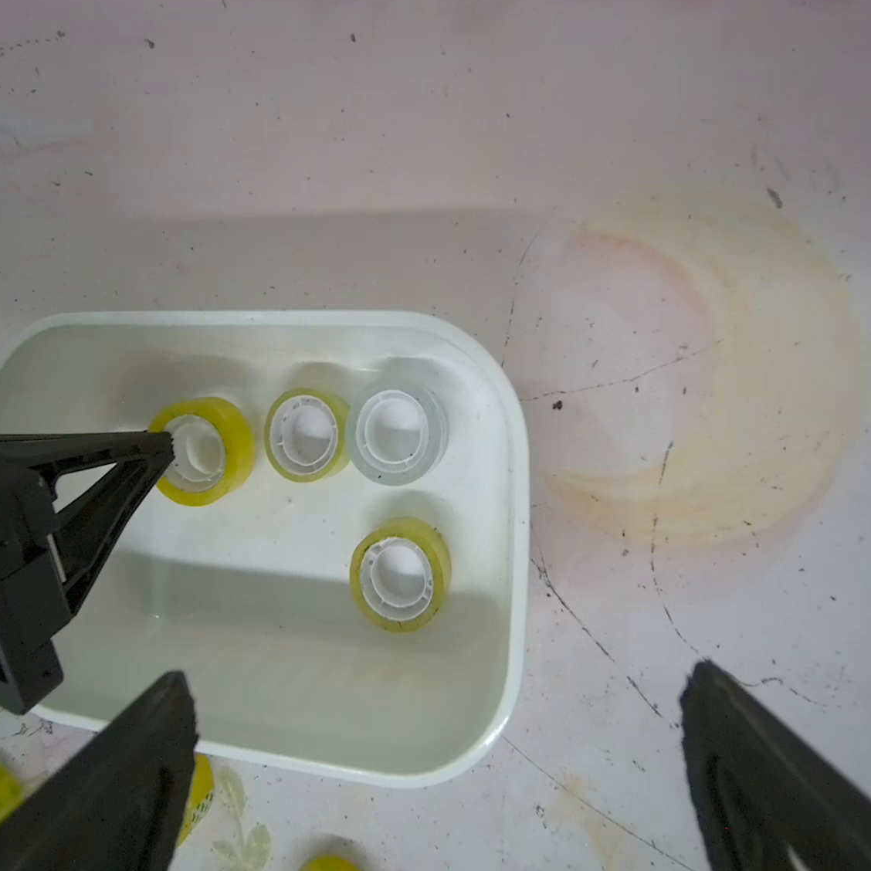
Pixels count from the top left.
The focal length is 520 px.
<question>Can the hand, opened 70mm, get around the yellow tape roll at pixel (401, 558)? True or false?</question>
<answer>true</answer>
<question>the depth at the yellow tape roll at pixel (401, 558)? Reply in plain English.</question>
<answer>From the viewpoint of this photo, the yellow tape roll at pixel (401, 558) is 0.257m away.</answer>
